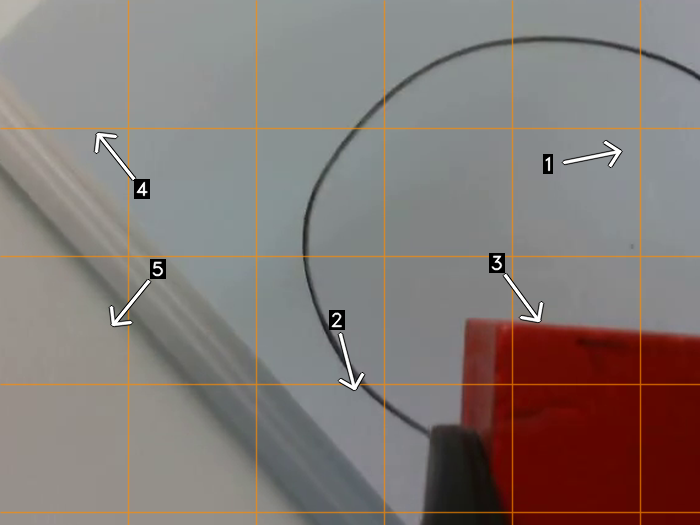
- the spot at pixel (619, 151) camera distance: 8 inches
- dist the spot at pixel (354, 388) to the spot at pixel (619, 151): 4 inches
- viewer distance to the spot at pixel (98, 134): 8 inches
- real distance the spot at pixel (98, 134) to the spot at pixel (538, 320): 5 inches
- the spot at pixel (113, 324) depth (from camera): 8 inches
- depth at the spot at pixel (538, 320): 8 inches
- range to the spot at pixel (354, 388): 8 inches
